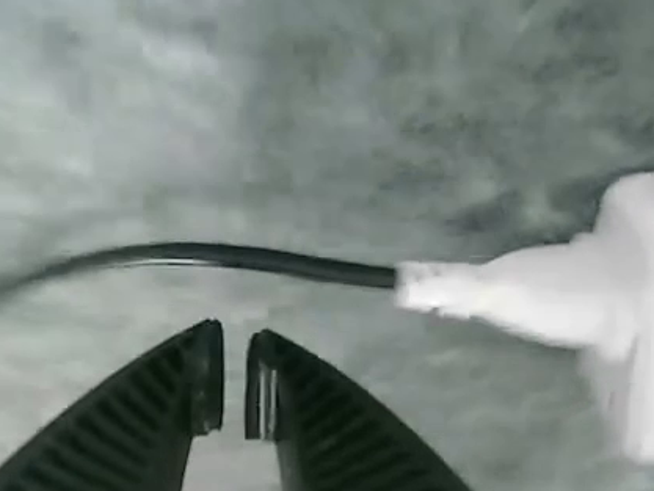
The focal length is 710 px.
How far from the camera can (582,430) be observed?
173 millimetres

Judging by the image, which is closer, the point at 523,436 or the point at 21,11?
the point at 21,11

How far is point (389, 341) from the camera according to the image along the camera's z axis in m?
0.156

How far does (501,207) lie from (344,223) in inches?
1.18

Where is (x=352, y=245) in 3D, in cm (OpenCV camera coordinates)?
(0.5, 0.0, 14.1)

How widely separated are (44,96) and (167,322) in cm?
5.4

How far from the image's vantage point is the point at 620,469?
181 mm

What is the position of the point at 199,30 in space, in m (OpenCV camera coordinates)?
(-0.021, -0.036, 0.116)

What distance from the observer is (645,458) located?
5.40 inches

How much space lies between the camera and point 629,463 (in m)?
0.180

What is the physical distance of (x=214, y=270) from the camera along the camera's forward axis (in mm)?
144

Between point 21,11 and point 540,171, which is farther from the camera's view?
point 540,171

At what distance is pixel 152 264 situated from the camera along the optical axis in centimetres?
14.3

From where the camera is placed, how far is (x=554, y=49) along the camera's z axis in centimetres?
12.0

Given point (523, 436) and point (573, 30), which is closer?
point (573, 30)

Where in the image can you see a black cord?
(239, 264)

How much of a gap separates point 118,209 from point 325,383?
0.181 feet
